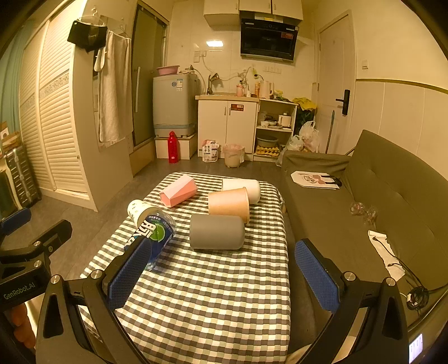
[request] Measuring horizontal pixel position from the image's left edge, is the tan cup located at [230, 200] nearer to that edge than the white leaf-print cup located at [139, 211]?
[a] no
[b] yes
[reply] [a] no
[request] If this photo were converted to a disparity image with closer points shown lighter, which would be lighter, the grey cup located at [216, 231] or the pink faceted cup located at [179, 190]?
[a] the pink faceted cup
[b] the grey cup
[reply] [b] the grey cup
